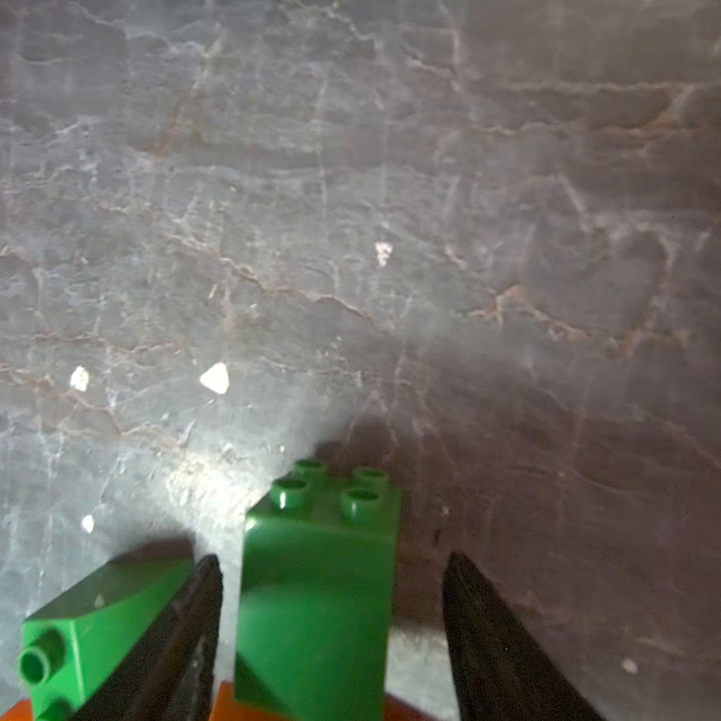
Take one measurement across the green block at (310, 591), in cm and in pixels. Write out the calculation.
Actual span ≈ 3.1 cm
Endpoints: (241, 585), (392, 598)
Span in pixels = √((392 - 241)² + (598 - 585)²) = 152 px
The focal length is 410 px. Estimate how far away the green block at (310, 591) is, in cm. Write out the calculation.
Depth = focal length · actual span / span in pixels = 410 · 3.1 / 152 = 8.4 cm
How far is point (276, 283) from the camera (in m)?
0.118
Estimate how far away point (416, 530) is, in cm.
10.9
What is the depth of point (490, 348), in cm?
10.5
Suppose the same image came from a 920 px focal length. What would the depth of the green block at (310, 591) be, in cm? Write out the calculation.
Depth = focal length · actual span / span in pixels = 920 · 3.1 / 152 = 18.8 cm
